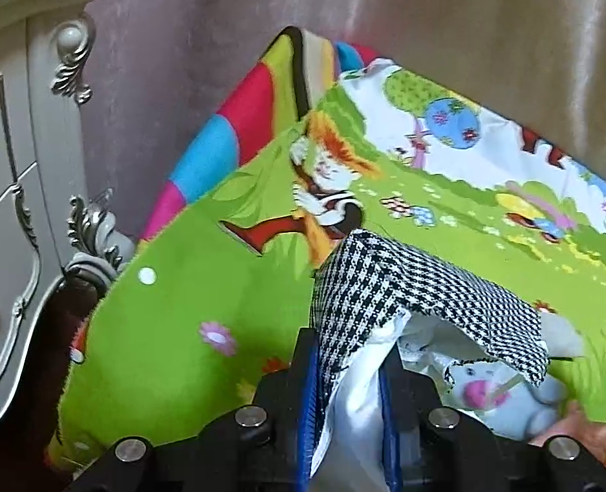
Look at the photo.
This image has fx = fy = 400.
Which is further into the scene, the cartoon cloth at x=220, y=306 or the point at x=456, y=154? Use a full sentence.
Answer: Checking the cartoon cloth at x=220, y=306 against the point at x=456, y=154, the farther from the camera turns out to be the point at x=456, y=154.
Of the houndstooth face mask at x=414, y=306 and the point at x=239, y=211, which sits deeper in the scene? Use a full sentence.
Answer: For the houndstooth face mask at x=414, y=306 versus the point at x=239, y=211, the deeper object is the point at x=239, y=211.
Is the point at x=438, y=335 more than 6 cm from where the picture was taken? Answer yes or no.
Answer: yes
How much extra distance from the camera does the point at x=150, y=42 have compared with the point at x=383, y=331? A rough figure will do. Use a full sentence.
Answer: How much farther the point at x=150, y=42 is than the point at x=383, y=331 from the camera: 39 cm.
Say the depth of the point at x=94, y=152. A rough figure will do. Use a full sentence.
Answer: The point at x=94, y=152 appears at a camera distance of 56 cm.
How far does the camera sit from the point at x=288, y=470? A rough figure will do. Use a full sentence.
Answer: The z-distance from the camera to the point at x=288, y=470 is 7 cm.
